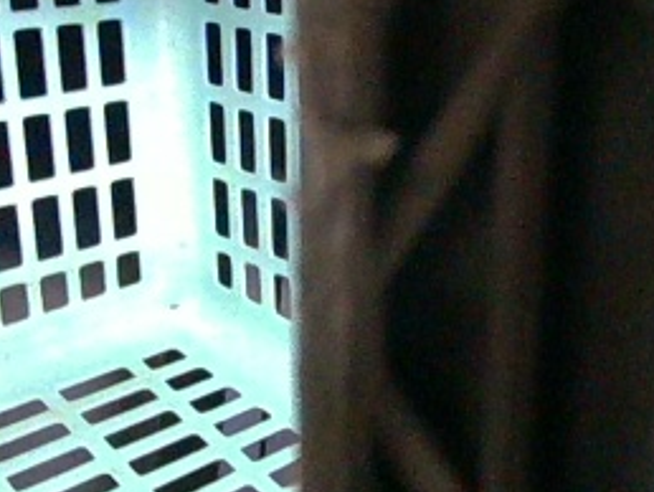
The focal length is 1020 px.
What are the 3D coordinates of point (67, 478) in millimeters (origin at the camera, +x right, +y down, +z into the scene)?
(-73, 66, 307)

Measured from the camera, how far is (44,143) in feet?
1.111

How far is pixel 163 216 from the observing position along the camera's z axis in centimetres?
36.7

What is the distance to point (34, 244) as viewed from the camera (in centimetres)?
34.8

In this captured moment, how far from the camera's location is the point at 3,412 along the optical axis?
1.104ft

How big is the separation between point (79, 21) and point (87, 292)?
3.65 inches

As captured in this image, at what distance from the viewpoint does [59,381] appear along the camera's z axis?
348mm

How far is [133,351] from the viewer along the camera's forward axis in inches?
14.21

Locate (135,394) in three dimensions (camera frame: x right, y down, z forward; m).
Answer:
(-0.060, 0.047, 0.341)

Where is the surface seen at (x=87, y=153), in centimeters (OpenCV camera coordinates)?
(-7.8, -3.1, 34.8)

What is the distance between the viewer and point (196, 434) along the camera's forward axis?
320 millimetres

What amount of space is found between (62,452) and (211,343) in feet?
0.214

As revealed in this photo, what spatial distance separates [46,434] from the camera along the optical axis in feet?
1.075

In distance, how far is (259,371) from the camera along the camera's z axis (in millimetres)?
345
